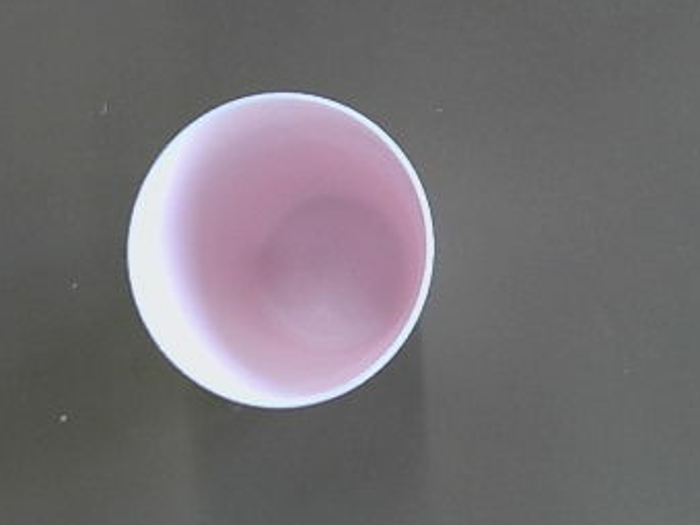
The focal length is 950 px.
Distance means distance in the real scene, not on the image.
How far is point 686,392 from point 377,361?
119 millimetres

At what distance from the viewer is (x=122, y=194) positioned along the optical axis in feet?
1.066

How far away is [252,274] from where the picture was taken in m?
0.312

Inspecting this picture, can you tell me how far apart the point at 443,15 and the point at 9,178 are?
15.9cm

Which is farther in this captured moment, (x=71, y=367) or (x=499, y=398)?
(x=71, y=367)

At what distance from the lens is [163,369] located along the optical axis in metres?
0.318

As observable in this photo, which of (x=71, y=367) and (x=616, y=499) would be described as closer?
(x=616, y=499)

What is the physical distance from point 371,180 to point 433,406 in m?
0.075

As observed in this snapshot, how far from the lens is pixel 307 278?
0.312 meters

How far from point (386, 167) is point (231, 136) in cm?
4.2

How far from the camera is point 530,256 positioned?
30.4 centimetres

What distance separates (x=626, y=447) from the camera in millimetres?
295

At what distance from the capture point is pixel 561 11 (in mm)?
308

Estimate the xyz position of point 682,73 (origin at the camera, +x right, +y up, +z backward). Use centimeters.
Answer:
(10.5, 6.0, -30.1)

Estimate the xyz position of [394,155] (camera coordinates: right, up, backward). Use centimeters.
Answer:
(1.1, 2.6, -23.0)

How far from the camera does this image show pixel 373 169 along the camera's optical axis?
0.897ft

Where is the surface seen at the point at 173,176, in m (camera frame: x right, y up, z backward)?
(-0.045, 0.022, -0.242)

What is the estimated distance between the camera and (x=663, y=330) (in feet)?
0.971

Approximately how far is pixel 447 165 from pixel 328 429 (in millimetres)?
94

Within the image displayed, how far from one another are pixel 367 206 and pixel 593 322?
0.081 m
